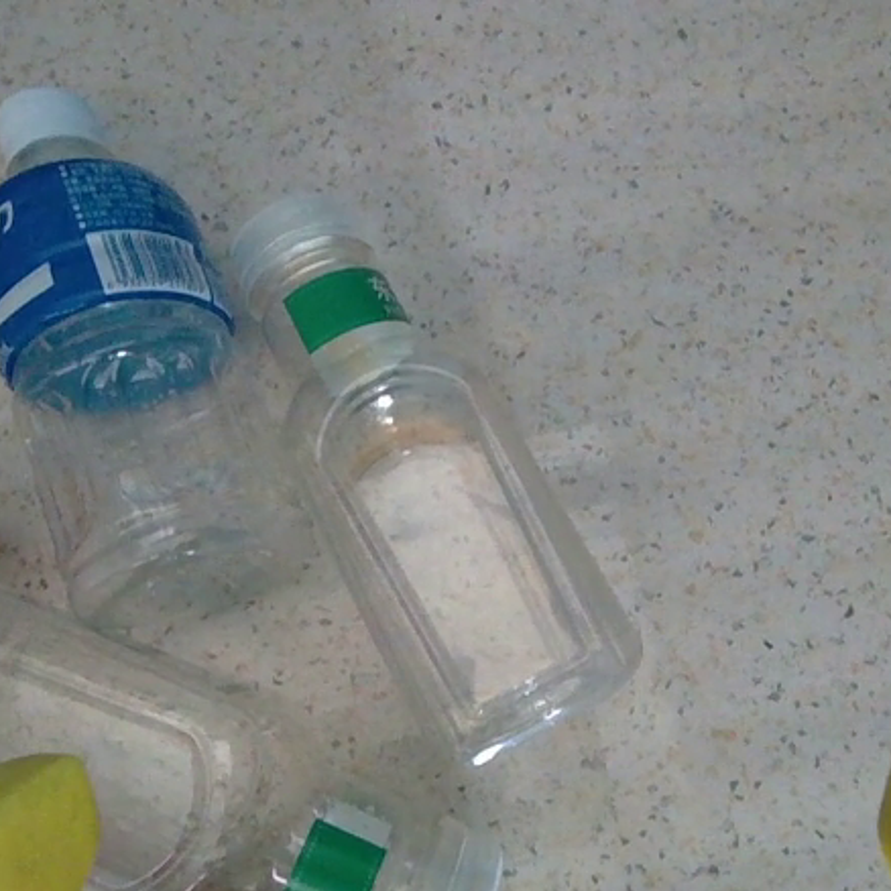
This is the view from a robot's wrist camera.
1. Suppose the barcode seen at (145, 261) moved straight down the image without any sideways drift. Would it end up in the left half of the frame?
yes
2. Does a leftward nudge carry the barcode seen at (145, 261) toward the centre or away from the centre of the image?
away from the centre
